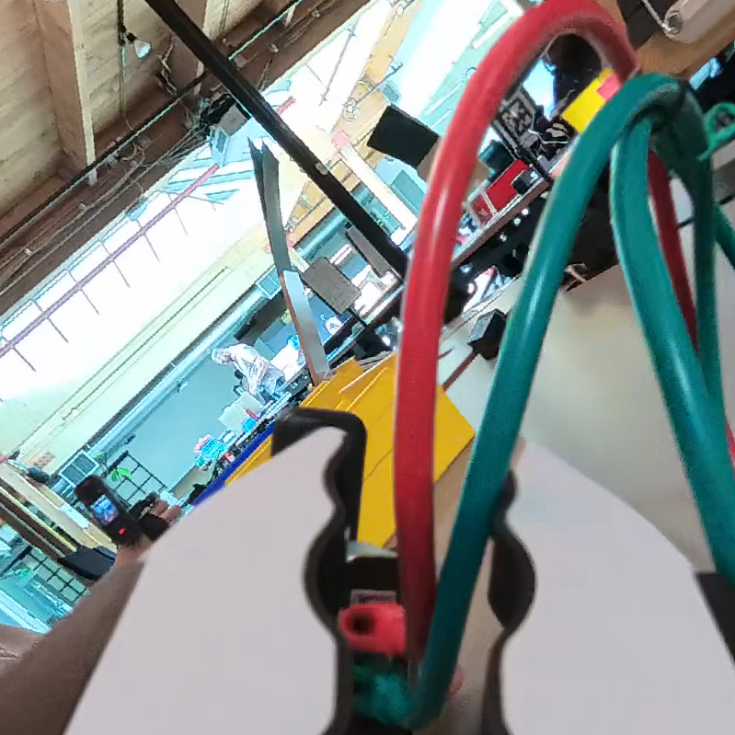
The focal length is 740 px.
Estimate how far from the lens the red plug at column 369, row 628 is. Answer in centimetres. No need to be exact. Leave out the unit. 21
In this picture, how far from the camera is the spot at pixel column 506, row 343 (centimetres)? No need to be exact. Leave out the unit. 12
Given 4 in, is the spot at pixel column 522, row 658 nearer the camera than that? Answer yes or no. Yes
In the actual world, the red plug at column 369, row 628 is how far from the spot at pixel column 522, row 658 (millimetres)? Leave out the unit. 138
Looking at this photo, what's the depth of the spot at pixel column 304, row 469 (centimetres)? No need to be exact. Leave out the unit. 11
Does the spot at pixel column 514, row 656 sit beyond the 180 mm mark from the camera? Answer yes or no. No
